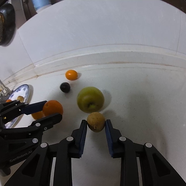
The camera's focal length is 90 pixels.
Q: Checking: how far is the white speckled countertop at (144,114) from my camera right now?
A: 142 mm
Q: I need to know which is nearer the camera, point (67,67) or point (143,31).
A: Point (143,31)
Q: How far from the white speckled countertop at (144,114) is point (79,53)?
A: 255 mm
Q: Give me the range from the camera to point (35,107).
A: 134 mm
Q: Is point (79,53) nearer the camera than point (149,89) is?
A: No
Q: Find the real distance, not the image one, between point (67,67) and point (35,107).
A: 204 mm
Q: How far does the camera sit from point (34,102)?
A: 225 mm
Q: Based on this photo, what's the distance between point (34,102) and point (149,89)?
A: 316 mm
